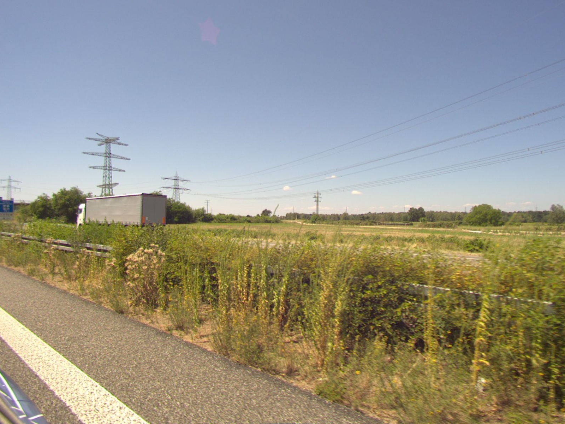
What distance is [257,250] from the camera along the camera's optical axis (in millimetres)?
6083

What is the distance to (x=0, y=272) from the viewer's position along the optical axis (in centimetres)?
963

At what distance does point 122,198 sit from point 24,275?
2831 cm

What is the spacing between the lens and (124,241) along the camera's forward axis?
23.9ft

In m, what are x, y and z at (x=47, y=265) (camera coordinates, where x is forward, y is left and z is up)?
(10.67, 7.06, -1.56)

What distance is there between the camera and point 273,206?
169 inches

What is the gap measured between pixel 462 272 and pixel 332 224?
1.39 meters

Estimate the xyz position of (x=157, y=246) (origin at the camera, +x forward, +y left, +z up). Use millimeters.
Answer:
(6980, 2461, -656)

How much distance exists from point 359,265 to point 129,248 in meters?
7.63

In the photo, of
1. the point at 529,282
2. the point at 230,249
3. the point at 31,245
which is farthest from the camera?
the point at 31,245

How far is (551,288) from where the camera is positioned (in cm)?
280

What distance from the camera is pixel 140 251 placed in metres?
7.34

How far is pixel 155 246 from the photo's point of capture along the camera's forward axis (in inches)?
273

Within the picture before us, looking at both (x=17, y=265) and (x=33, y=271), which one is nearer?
(x=33, y=271)

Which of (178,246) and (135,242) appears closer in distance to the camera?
(178,246)

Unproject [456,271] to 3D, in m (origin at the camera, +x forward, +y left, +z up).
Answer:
(3.66, -1.82, -0.60)

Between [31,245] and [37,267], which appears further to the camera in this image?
[31,245]

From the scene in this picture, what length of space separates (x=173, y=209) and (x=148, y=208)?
2200 mm

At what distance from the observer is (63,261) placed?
33.1ft

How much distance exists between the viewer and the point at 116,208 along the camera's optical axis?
120ft

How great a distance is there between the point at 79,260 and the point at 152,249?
162 inches

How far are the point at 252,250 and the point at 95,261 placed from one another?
5882 mm

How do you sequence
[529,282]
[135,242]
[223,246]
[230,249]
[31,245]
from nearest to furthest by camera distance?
[529,282], [223,246], [230,249], [135,242], [31,245]
